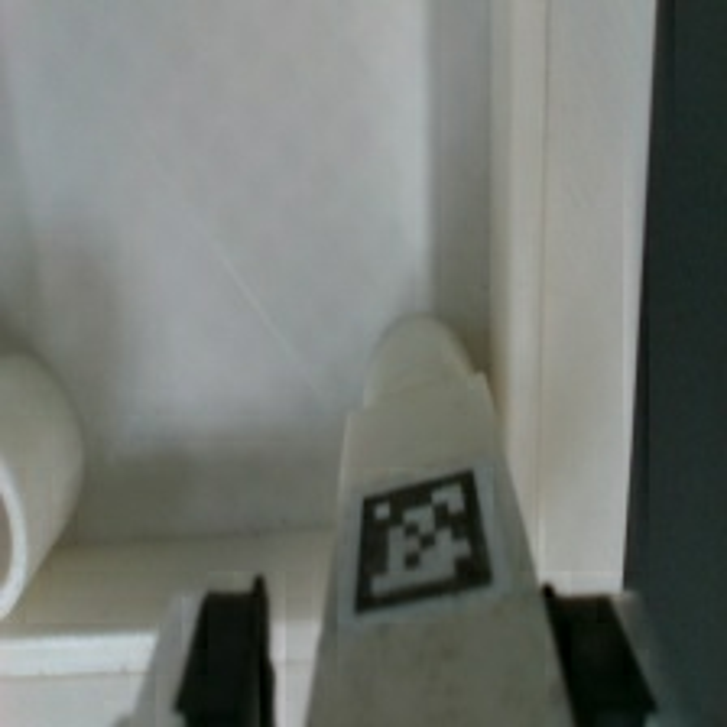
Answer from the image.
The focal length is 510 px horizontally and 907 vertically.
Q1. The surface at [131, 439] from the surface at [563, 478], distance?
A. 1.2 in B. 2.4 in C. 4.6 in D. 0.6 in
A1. C.

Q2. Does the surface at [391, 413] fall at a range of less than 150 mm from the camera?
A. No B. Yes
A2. B.

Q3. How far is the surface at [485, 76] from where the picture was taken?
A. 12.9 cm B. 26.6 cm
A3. A.

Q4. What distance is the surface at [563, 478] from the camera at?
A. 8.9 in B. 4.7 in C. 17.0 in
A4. B.

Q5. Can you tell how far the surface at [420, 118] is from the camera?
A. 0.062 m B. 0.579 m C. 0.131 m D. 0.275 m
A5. C.

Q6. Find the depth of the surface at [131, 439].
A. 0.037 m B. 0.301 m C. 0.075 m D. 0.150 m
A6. D.

